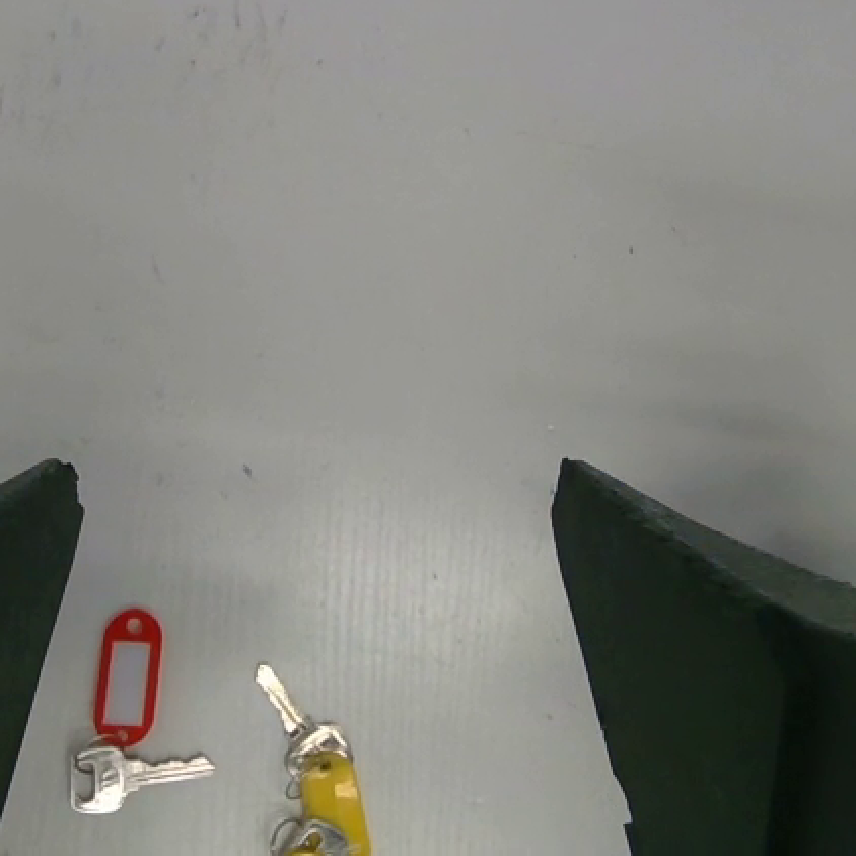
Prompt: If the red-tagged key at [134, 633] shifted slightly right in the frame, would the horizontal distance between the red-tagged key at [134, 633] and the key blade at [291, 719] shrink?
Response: yes

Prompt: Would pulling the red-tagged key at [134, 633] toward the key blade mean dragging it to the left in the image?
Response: no

